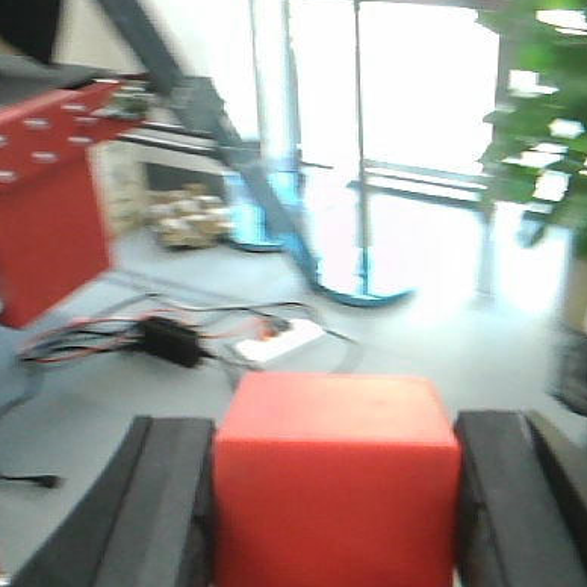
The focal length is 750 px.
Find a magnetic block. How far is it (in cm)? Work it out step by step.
Location: (335, 466)
Edge pixels: (217, 509), (454, 509)
Span in pixels = 454 - 217 = 237 px
Real span: about 3.0 cm
Distance = focal length * real span / span in pixels = 750 * 3.0 / 237 = 9.5 cm
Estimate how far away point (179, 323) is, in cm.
203.2
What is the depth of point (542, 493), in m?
0.092
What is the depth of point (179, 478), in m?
0.094
